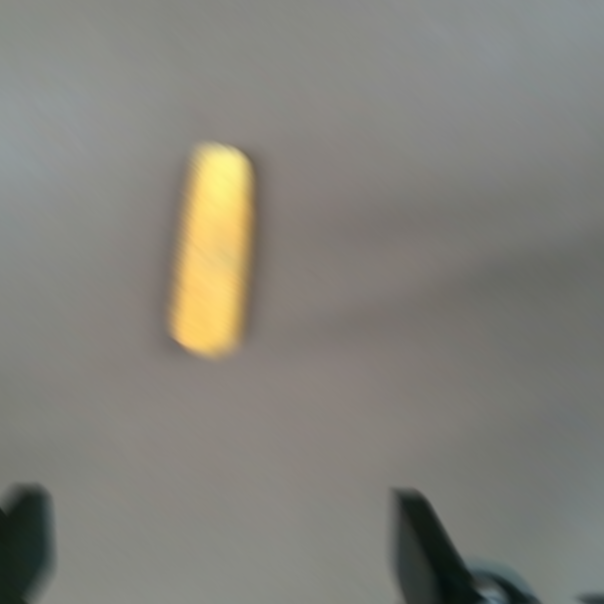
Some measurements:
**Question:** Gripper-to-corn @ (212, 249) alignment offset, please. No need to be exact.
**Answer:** 26mm to the left / 60mm up

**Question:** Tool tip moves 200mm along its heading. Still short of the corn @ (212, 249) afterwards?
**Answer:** Yes

